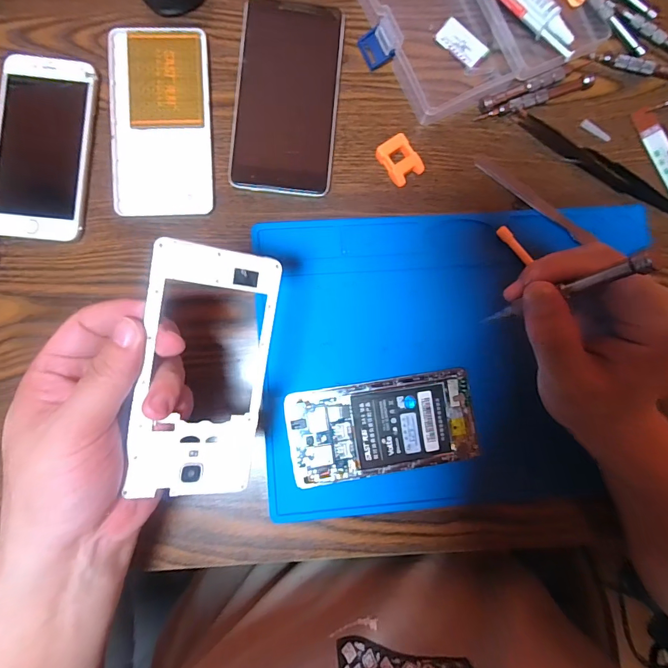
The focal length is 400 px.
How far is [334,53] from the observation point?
0.305m

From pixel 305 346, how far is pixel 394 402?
0.081 meters

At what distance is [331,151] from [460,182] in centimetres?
10.7

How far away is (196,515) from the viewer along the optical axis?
31.0cm

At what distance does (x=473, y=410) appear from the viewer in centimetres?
31.2

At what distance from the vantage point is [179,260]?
0.704ft

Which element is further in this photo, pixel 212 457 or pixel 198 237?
pixel 198 237

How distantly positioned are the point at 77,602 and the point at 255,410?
0.136m

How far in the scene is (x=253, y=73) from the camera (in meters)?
0.302

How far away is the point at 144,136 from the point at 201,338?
0.161m

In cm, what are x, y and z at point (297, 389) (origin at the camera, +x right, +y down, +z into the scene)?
(-2.8, 4.2, 30.9)

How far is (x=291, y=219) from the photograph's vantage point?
31.2 centimetres

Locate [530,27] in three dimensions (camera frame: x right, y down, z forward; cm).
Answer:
(15.7, -24.5, 30.2)

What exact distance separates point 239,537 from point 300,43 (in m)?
0.384

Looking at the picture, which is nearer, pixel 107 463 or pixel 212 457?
pixel 107 463

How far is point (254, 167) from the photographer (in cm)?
30.3

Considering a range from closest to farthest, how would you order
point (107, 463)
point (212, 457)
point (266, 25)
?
point (107, 463) < point (212, 457) < point (266, 25)

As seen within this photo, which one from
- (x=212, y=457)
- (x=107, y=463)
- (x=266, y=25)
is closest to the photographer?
(x=107, y=463)

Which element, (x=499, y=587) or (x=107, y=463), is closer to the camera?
(x=107, y=463)

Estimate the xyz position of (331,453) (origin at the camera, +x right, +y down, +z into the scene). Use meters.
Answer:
(-0.001, 0.090, 0.303)

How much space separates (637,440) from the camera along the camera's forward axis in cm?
24.1

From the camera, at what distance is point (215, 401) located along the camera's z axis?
0.313 m

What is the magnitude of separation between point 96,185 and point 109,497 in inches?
8.97
